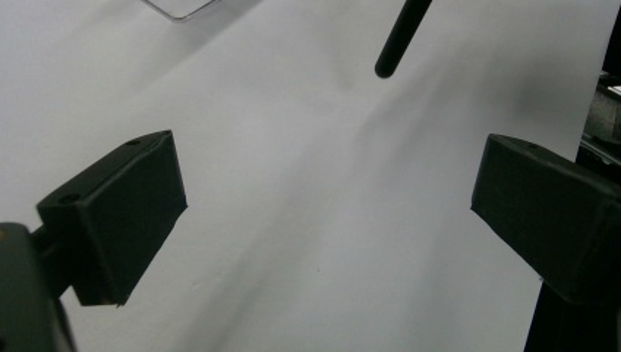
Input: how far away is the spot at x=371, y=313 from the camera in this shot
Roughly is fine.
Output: The depth is 16cm.
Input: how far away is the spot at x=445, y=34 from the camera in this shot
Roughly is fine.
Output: The depth is 27cm.
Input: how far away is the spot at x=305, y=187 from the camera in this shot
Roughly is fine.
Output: The depth is 18cm.
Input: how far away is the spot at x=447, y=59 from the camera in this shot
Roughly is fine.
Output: The depth is 25cm.
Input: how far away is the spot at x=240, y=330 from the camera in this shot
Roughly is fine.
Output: The depth is 14cm.
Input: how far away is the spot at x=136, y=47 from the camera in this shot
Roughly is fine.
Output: The depth is 21cm.
